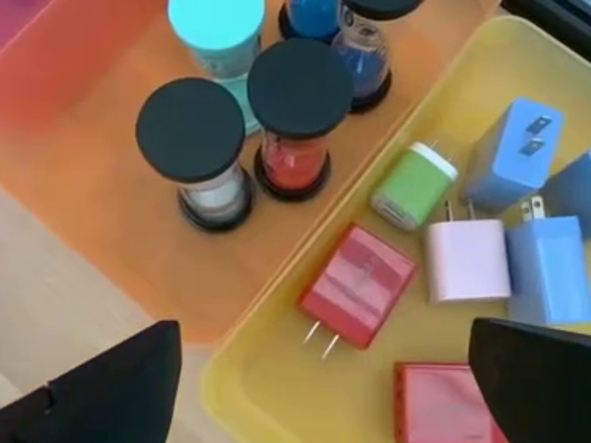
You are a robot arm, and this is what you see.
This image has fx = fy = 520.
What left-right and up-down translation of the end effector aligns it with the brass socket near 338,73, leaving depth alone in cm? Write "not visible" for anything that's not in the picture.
not visible

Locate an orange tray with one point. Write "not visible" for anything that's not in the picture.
16,107

